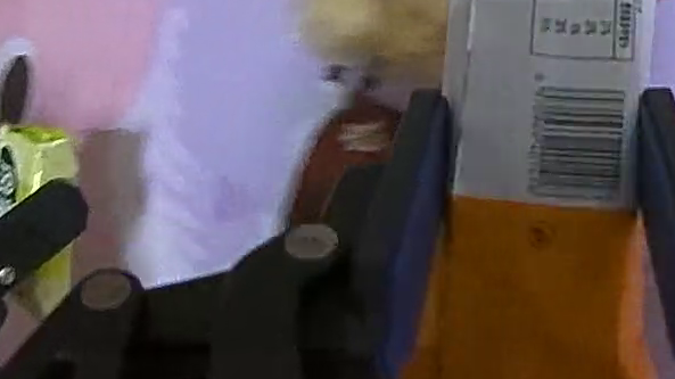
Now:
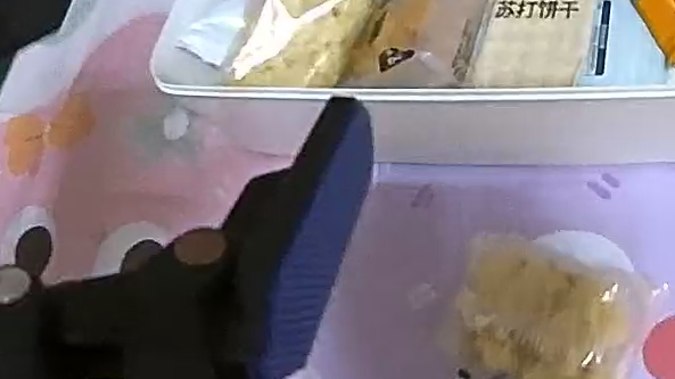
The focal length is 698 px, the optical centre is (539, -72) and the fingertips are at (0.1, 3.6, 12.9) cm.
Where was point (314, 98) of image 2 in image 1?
out of view
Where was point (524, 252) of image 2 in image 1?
out of view
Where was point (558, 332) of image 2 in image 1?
out of view
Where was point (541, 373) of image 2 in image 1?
[419, 30]
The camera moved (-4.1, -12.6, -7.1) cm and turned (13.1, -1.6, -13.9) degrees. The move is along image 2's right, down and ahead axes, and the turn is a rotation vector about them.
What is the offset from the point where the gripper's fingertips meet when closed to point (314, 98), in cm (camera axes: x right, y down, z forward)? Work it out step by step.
In image 1: out of view, so can't triangulate
Depth by eye ≈ 29.4 cm
Right of the camera ≈ -10.0 cm
Down from the camera ≈ 7.6 cm
Offset = (right, down, depth) − fingertips = (-10.0, 7.6, 29.4) − (0.1, 3.6, 12.9) = (-10.1, 4.0, 16.5) cm
If I closed now, would that point be between the fingertips? no
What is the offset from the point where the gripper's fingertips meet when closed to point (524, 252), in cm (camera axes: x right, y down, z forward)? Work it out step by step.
In image 1: out of view, so can't triangulate
Depth by eye ≈ 29.7 cm
Right of the camera ≈ -0.7 cm
Down from the camera ≈ 14.9 cm
Offset = (right, down, depth) − fingertips = (-0.7, 14.9, 29.7) − (0.1, 3.6, 12.9) = (-0.8, 11.3, 16.8) cm
If I closed now, would that point be between the fingertips? no
